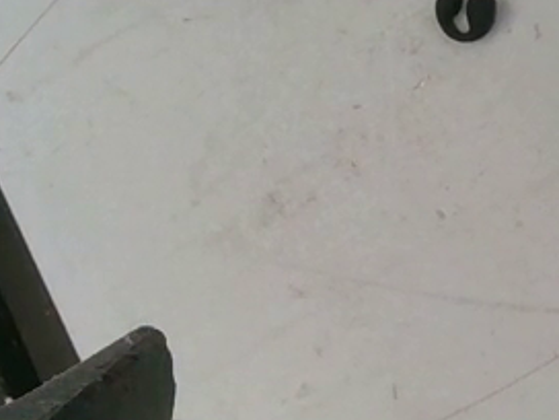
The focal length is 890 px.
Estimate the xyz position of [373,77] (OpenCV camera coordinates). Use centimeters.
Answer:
(4.2, -5.8, 38.9)

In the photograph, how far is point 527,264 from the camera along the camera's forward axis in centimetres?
35.7

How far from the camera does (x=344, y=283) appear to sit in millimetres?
374

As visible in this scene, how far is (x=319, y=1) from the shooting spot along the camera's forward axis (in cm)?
40.2

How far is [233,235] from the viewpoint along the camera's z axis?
1.280ft

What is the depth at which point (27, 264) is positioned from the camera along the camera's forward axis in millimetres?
416

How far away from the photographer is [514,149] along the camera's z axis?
367 millimetres

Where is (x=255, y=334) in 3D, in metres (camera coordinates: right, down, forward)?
(-0.009, 0.053, 0.379)

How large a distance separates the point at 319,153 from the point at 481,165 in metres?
0.071

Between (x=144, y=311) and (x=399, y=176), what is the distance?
0.410 ft

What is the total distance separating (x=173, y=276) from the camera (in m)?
0.393

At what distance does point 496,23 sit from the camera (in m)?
0.380

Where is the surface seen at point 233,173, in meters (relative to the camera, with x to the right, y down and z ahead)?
(-0.019, -0.016, 0.396)

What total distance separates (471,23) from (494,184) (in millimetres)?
70

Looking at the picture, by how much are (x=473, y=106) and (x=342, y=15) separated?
0.073 meters

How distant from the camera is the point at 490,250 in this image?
14.25 inches

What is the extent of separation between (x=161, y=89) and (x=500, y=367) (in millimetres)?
195
